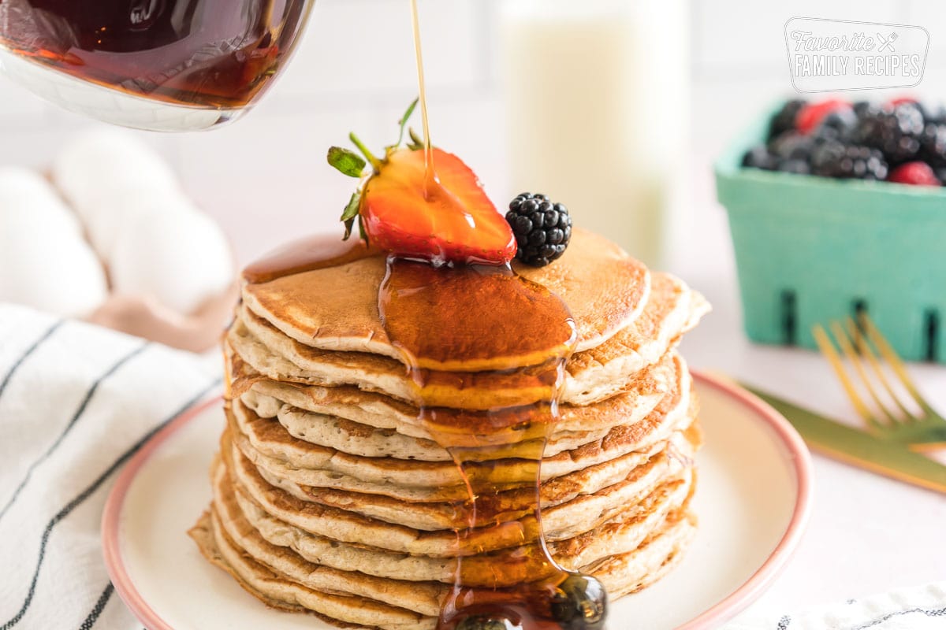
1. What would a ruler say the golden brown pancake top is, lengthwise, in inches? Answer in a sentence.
In real life, the golden brown pancake top is about 3.8 in long.
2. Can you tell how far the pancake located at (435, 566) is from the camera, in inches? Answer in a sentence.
In camera coordinates, the pancake located at (435, 566) has a depth of 14.2 in.
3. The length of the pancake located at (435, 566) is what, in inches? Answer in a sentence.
Tip to tip, the pancake located at (435, 566) measures about 4.4 in.
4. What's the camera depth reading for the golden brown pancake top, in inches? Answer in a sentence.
The depth of the golden brown pancake top is 14.9 in.
